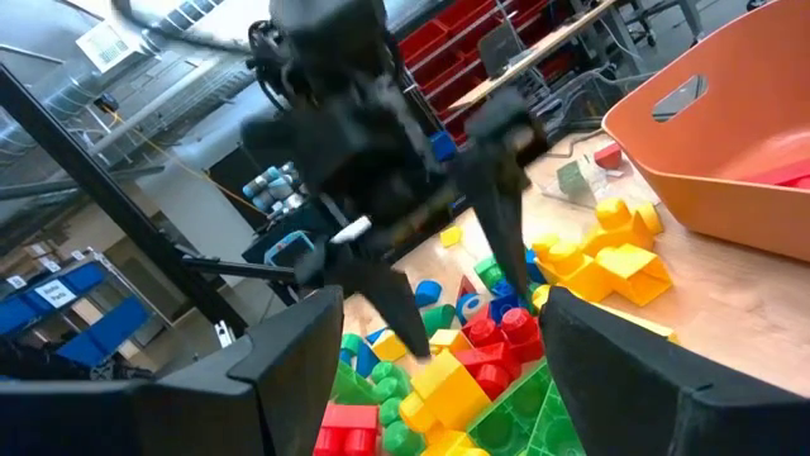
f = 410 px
**If paint floods the photo upward from the bottom, does the yellow block near (448, 390) stay clear of it longer than the small blue block near (428, 289)?**
no

**A time-of-flight sensor at the camera times light round trips. Which gives the longer round trip: the small blue block near (428, 289) or the yellow block near (448, 390)?**
the small blue block

